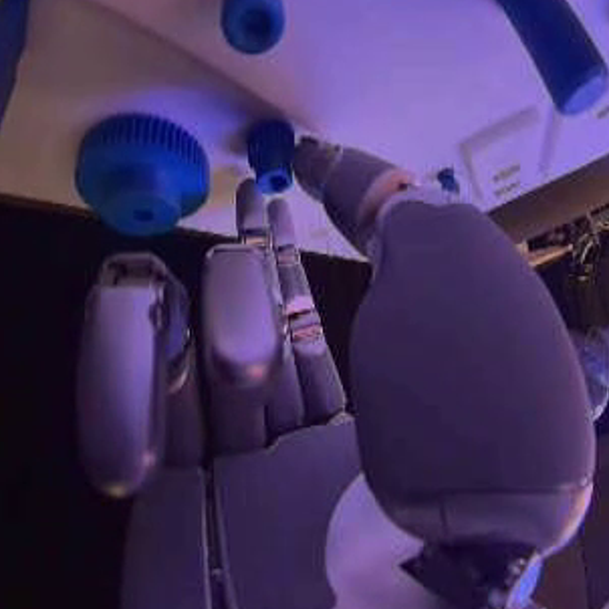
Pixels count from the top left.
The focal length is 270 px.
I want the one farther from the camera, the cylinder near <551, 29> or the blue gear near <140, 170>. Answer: The blue gear.
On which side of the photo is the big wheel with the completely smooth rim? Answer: The big wheel is on the left, but its rim is ridged with teeth rather than smooth.
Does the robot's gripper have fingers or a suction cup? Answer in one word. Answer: Fingers
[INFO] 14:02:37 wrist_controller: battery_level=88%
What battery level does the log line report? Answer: 88%
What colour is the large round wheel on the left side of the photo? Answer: The large round wheel is blue.
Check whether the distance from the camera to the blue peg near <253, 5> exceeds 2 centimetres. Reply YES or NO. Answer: YES.
